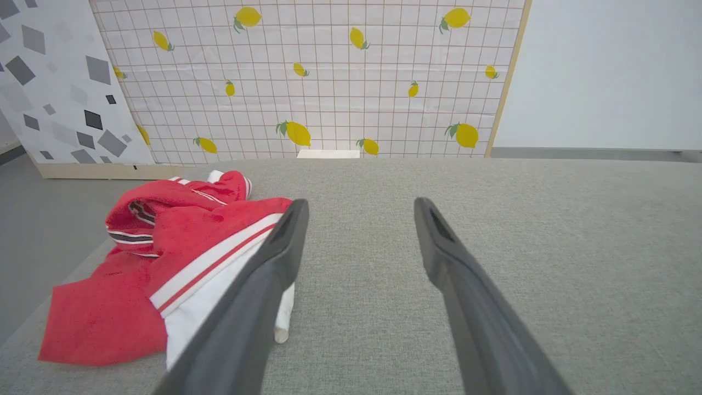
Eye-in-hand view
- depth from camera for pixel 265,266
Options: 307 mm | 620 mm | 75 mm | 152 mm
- 75 mm
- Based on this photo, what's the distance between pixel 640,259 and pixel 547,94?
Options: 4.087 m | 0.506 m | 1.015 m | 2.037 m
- 1.015 m
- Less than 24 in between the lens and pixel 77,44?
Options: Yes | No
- No
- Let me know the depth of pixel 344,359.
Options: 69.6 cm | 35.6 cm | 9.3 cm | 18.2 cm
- 18.2 cm
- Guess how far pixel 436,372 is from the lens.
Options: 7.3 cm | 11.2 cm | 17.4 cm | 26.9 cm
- 17.4 cm
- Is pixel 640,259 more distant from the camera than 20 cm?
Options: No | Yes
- Yes
